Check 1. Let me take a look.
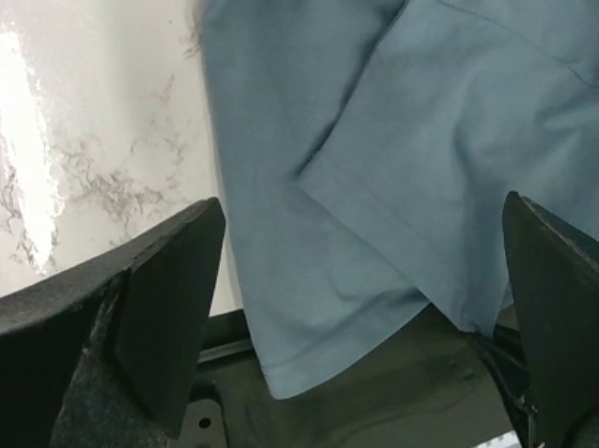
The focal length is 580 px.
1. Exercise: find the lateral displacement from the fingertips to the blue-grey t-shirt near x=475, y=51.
6.7 cm right
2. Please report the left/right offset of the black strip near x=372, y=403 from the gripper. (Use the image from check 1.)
0.6 cm right
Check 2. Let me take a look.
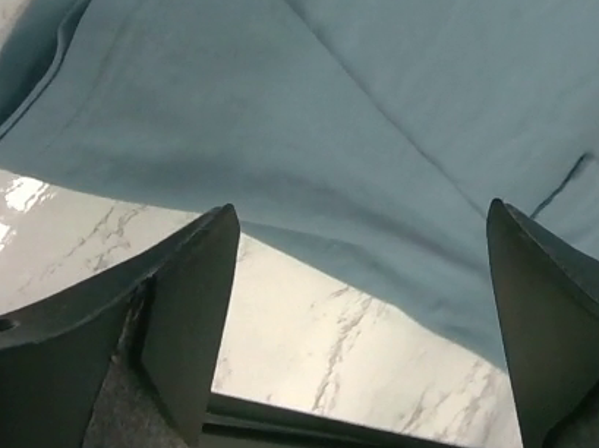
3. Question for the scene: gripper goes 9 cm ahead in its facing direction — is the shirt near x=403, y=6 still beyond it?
yes
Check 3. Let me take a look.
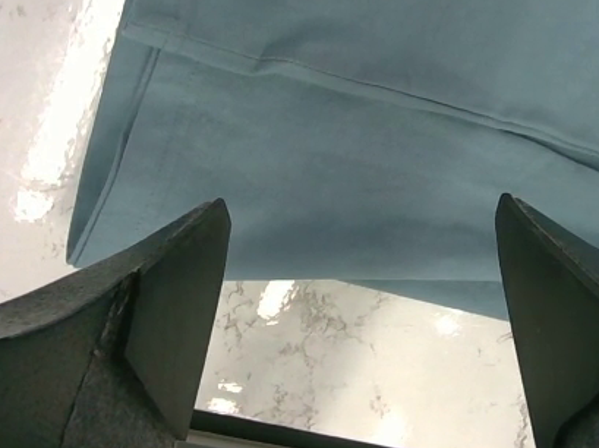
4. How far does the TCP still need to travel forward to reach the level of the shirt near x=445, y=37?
14.4 cm
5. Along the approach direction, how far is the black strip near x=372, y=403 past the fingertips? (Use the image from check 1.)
2.1 cm
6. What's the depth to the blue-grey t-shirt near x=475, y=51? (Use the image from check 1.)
33.8 cm
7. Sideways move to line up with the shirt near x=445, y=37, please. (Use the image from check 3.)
4.2 cm right
